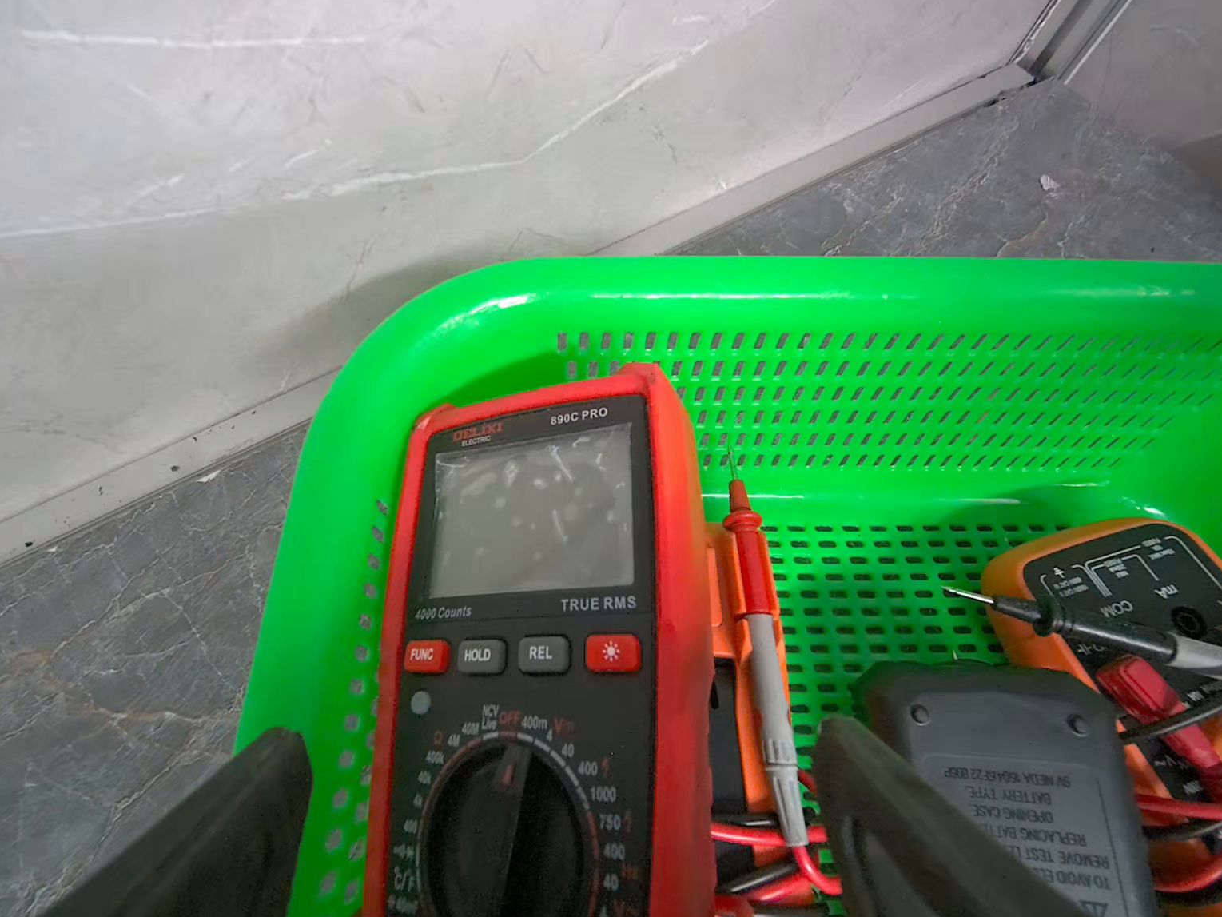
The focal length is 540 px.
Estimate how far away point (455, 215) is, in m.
0.250
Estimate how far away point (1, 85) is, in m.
0.143
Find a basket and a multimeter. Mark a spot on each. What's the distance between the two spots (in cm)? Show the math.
Basket: at (942, 408), depth: about 19.7 cm
Multimeter: at (543, 765), depth: about 10.6 cm
Gap in the image plane: about 16.2 cm
Depth gap = 19.7 - 10.6 = 9.1 cm
Total distance = sqrt(gap in the image plane^2 + depth gap^2) = sqrt(16.2^2 + 9.1^2) = 18.6 cm
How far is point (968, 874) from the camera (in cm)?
6.3
